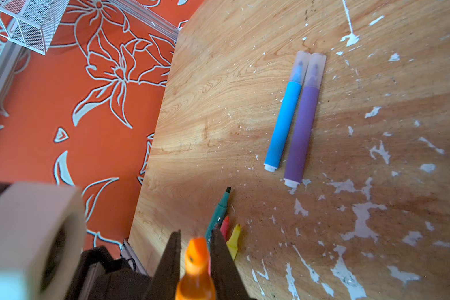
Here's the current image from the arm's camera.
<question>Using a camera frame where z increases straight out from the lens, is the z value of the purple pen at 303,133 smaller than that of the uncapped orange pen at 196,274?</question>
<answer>no</answer>
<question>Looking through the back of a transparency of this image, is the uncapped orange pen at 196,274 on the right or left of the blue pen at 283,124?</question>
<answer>right</answer>
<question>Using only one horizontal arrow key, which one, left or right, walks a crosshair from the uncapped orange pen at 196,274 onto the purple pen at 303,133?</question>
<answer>right</answer>
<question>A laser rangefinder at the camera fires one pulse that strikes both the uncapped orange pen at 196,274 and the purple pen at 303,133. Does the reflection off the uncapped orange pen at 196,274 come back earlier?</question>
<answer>yes</answer>
